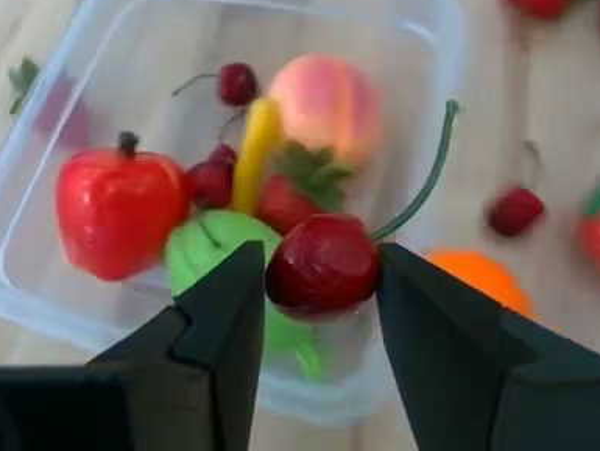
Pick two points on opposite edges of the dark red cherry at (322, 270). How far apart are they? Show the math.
Actual size ≈ 2.1 cm
Opposite edges: (322, 214), (322, 317)
Apparent size = 317 − 214 = 103 px
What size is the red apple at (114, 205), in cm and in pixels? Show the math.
Actual size ≈ 5.8 cm
Opposite edges: (75, 266), (149, 153)
Apparent size = √((149 − 75)² + (266 − 153)²) = 135 px
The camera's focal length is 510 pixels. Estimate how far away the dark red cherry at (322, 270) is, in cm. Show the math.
Distance = focal length × actual size / apparent size = 510 × 2.1 / 103 = 10.4 cm
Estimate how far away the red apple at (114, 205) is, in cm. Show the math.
Distance = focal length × actual size / apparent size = 510 × 5.8 / 135 = 21.9 cm
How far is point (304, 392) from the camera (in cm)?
15.4
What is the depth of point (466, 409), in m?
0.066
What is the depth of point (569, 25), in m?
0.268
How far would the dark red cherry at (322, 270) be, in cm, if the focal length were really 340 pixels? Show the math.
Distance = focal length × actual size / apparent size = 340 × 2.1 / 103 = 6.9 cm
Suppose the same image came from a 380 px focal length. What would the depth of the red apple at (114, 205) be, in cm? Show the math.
Distance = focal length × actual size / apparent size = 380 × 5.8 / 135 = 16.3 cm
